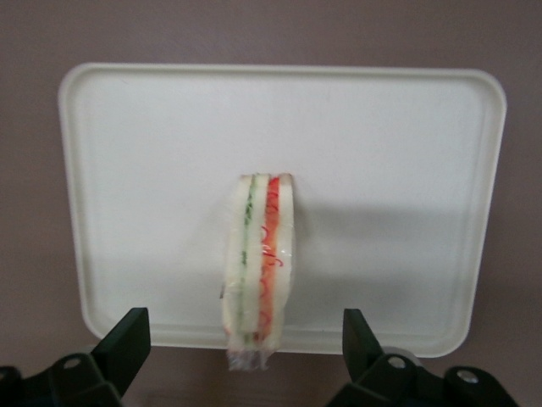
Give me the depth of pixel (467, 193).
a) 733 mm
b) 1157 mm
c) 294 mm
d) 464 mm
c
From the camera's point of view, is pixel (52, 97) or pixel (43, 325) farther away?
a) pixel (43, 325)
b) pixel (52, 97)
a
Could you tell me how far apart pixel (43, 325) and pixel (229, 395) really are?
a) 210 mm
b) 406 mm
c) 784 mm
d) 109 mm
a
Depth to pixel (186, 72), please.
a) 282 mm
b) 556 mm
a
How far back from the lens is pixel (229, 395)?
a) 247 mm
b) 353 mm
b
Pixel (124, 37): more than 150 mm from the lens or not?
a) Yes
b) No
a
